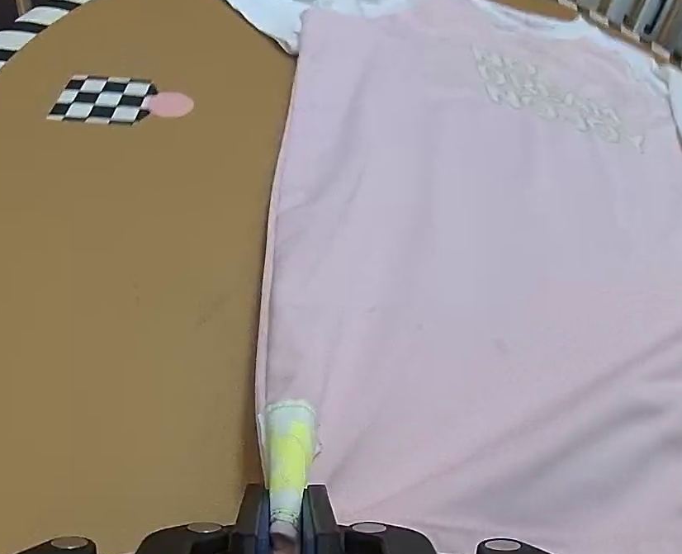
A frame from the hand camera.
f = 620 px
The depth of the pink T-shirt at [511, 273] is 28 cm.
The depth of the point at [40, 359] is 21 cm.
The depth of the point at [254, 225] is 28 cm.
The depth of the point at [600, 493] is 21 cm.
The depth of the point at [188, 206] is 28 cm.
The depth of the point at [20, 494] is 17 cm.
In camera coordinates, the point at [559, 322] has a depth of 27 cm.
Seen from the camera, the point at [572, 76] lies at a depth of 48 cm.
